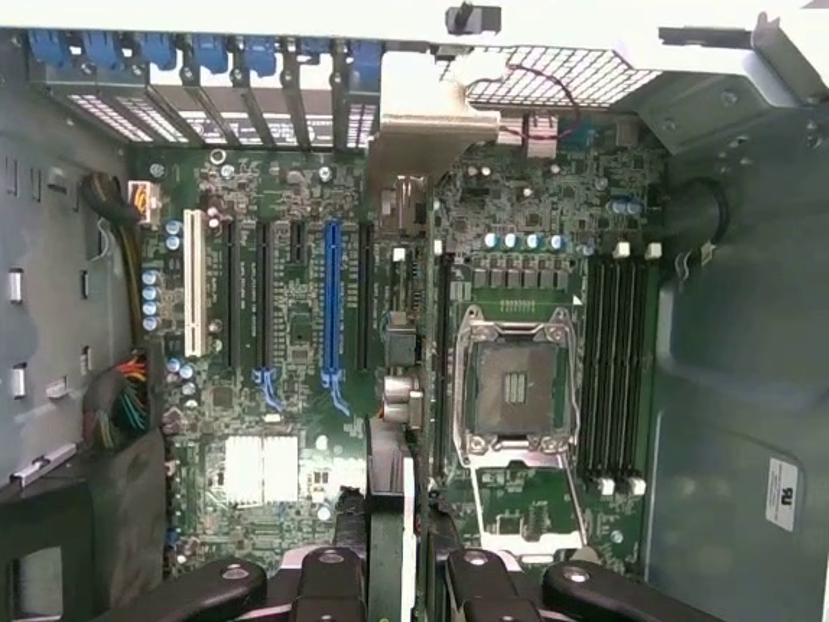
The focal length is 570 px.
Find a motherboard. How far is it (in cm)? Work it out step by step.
Position in the image: (285, 298)
Opposite edges: (165, 349), (651, 347)
Span in pixels = sqrt((651 - 165)^2 + (349 - 347)^2) = 486 px
Physical span: about 30.3 cm
Depth = focal length * physical span / span in pixels = 570 * 30.3 / 486 = 35.5 cm
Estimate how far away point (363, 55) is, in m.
0.221
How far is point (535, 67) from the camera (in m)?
0.253
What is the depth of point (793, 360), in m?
0.246
